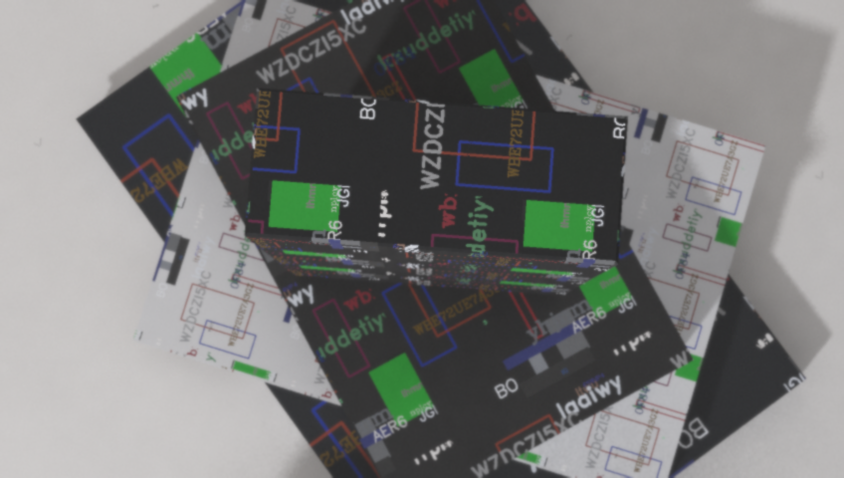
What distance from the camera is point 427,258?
17.60 inches

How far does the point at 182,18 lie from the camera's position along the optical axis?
658 millimetres

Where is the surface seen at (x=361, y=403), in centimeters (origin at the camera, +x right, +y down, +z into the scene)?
(-2.1, 5.8, 58.0)

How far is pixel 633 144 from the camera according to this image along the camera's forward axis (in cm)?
61.5

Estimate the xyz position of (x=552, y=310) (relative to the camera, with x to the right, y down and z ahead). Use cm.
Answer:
(4.6, 2.5, 58.3)

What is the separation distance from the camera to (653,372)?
0.581m

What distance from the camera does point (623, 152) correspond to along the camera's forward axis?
16.44 inches

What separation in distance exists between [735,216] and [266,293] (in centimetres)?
17.7

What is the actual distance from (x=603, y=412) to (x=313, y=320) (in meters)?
0.114

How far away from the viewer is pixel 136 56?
2.154 feet

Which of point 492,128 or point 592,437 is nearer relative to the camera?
point 492,128

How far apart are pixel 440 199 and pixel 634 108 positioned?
217 millimetres

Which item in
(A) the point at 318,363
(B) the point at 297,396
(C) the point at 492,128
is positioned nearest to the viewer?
(C) the point at 492,128

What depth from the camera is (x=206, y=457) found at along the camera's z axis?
2.111 feet

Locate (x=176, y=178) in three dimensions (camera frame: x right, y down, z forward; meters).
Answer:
(-0.095, -0.023, 0.637)

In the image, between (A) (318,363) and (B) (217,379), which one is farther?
(B) (217,379)

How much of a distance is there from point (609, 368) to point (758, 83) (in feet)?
0.485

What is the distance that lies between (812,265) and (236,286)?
0.227 meters

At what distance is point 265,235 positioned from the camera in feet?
1.365

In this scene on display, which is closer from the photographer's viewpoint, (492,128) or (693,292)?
(492,128)

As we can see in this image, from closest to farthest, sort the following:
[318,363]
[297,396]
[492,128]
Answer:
[492,128] < [318,363] < [297,396]

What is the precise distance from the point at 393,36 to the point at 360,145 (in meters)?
0.180

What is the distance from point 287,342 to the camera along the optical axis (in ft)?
1.998
